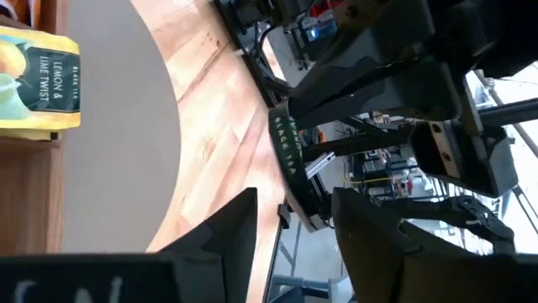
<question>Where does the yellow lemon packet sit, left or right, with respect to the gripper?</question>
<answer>left</answer>
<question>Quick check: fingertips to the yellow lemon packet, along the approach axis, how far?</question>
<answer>3.2 inches</answer>
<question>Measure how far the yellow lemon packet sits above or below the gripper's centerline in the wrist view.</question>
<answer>up: 2.1 inches</answer>
